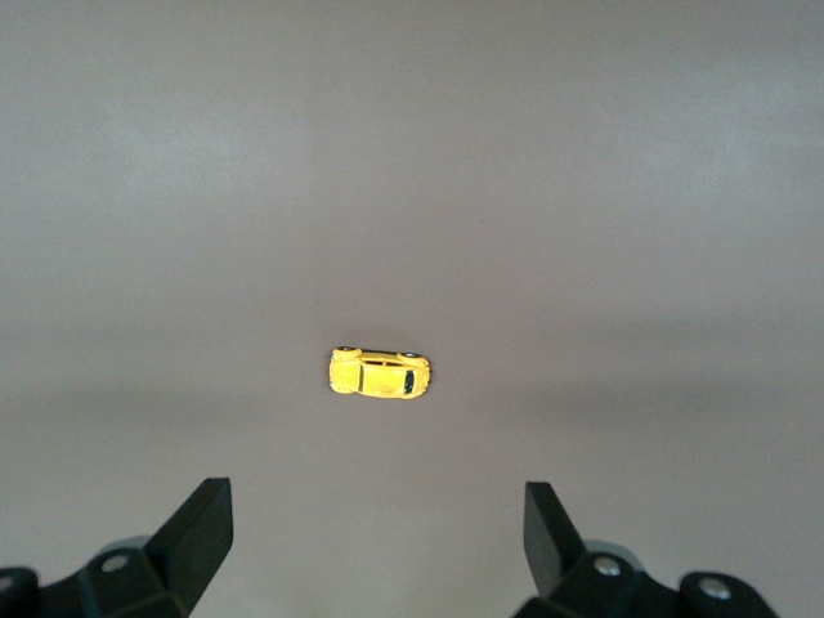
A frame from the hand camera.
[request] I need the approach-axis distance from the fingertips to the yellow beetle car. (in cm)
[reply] ~34.1 centimeters
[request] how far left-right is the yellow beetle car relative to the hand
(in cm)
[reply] Left by 3.4 centimeters
